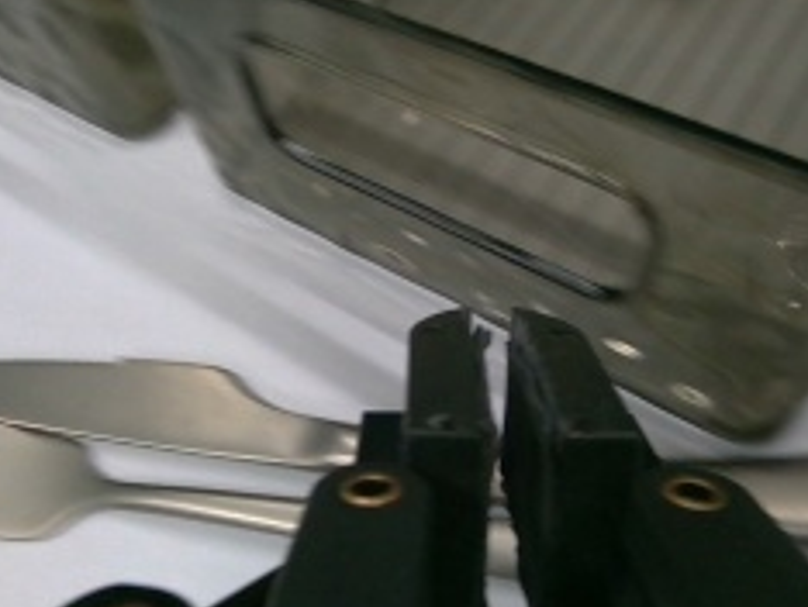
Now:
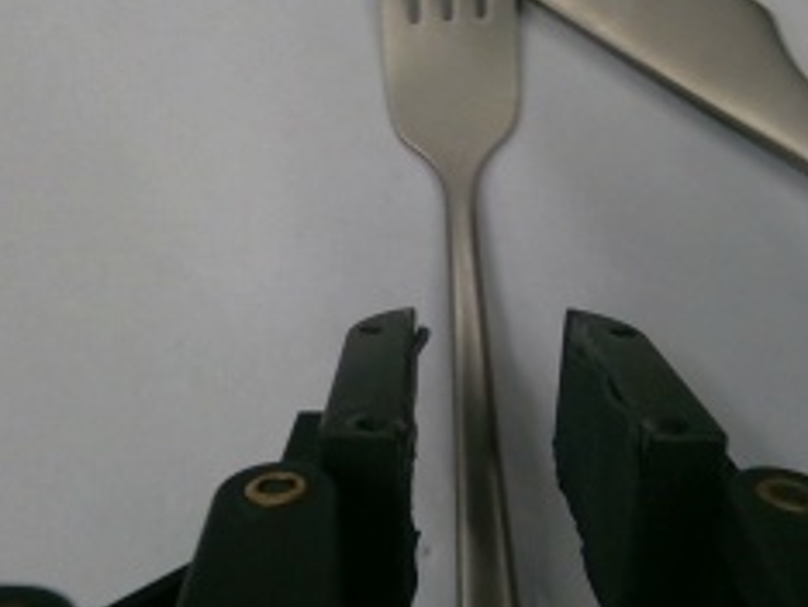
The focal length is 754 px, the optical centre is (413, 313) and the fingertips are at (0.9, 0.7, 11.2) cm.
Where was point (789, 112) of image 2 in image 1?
[262, 436]
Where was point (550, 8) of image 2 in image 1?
[61, 430]
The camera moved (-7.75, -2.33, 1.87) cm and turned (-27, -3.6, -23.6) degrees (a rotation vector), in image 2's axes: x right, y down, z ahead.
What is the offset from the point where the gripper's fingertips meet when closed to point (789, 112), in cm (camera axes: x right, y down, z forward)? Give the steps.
Same point in image 1: (262, 436)
Lens distortion: small
Without the rotation = (262, 436) rotated by (27, 3.6, 23.6) degrees = (341, 17)
Disparity in x = 341 - 789 = -448 px
Pixels from centre = 341 - 413 = -72 px
Depth = (focal length * move right - pixels from centre * move ahead) / disparity = (754 * (-7.75) - (-72) * 1.87) / (-448) = (-5843.5 - (-134.64)) / (-448) = -5708.86 / (-448) = 12.7 cm
Right of the camera = (x - centre x) * depth / focal length = (789 - 413) * 12.7 / 754 = 6.3 cm
Down from the camera = (y - centre y) * depth / focal length = (112 - 313) * 12.7 / 754 = -3.4 cm
Offset = (right, down, depth) - fingertips = (6.3, -3.4, 12.7) - (0.9, 0.7, 11.2) = (5.4, -4.1, 1.5) cm
Between the fingers? no
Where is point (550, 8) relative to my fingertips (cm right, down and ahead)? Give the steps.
Same point in image 1: (61, 430)
Lens distortion: small
Without the rotation = (61, 430) rotated by (27, 3.6, 23.6) degrees = (148, -77)
Disparity in x = 148 - 550 = -402 px
Pixels from centre = 148 - 413 = -265 px
Depth = (focal length * move right - pixels from centre * move ahead) / disparity = (754 * (-7.75) - (-265) * 1.87) / (-402) = (-5843.5 - (-495.55)) / (-402) = -5347.95 / (-402) = 13.3 cm
Right of the camera = (x - centre x) * depth / focal length = (550 - 413) * 13.3 / 754 = 2.4 cm
Down from the camera = (y - centre y) * depth / focal length = (8 - 313) * 13.3 / 754 = -5.4 cm
Offset = (right, down, depth) - fingertips = (2.4, -5.4, 13.3) - (0.9, 0.7, 11.2) = (1.5, -6.1, 2.1) cm
Between the fingers? no
